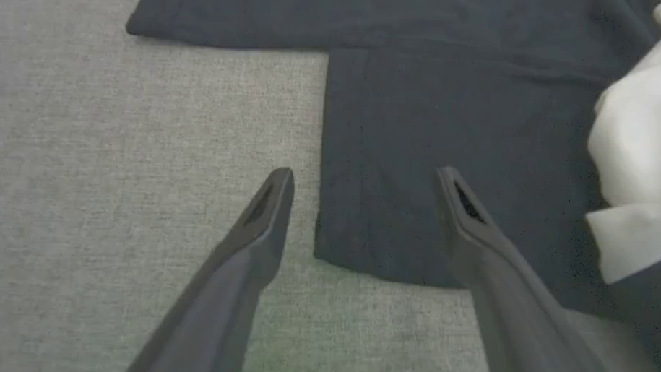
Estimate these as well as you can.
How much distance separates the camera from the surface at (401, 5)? 18.9 cm
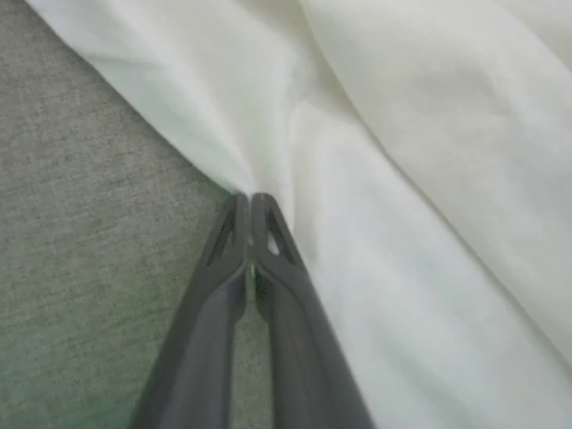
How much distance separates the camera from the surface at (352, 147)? 12.4 cm
